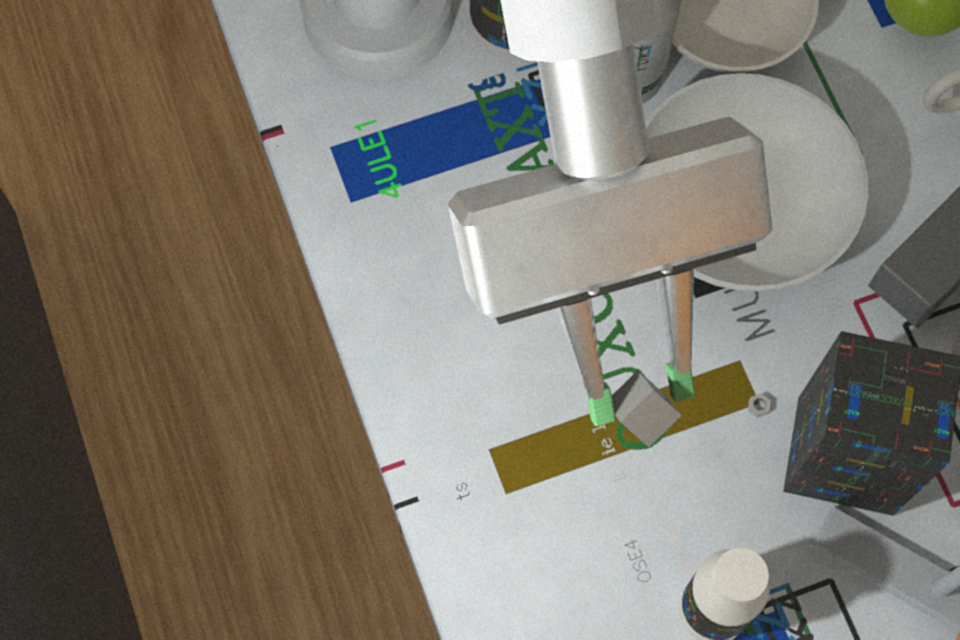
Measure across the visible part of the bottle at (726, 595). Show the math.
Actual span ≈ 4.1 cm
Opposite edges: (698, 569), (751, 619)
Apparent span = √((751 - 698)² + (619 - 569)²) = 73 px
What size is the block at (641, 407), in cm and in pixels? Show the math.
Actual span ≈ 2.9 cm
Opposite edges: (621, 386), (664, 431)
Apparent span = √((664 - 621)² + (431 - 386)²) = 62 px
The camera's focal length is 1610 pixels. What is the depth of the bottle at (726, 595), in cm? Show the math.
Distance = focal length · actual span / apparent span = 1610 · 4.1 / 73 = 90.4 cm
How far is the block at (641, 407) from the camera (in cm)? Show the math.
Distance = focal length · actual span / apparent span = 1610 · 2.9 / 62 = 75.3 cm
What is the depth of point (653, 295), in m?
1.07
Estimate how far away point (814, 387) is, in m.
0.99
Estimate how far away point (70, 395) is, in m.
1.71
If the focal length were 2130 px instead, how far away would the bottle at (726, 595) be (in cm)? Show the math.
Distance = focal length · actual span / apparent span = 2130 · 4.1 / 73 = 119.6 cm
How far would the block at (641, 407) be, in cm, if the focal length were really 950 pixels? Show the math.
Distance = focal length · actual span / apparent span = 950 · 2.9 / 62 = 44.4 cm
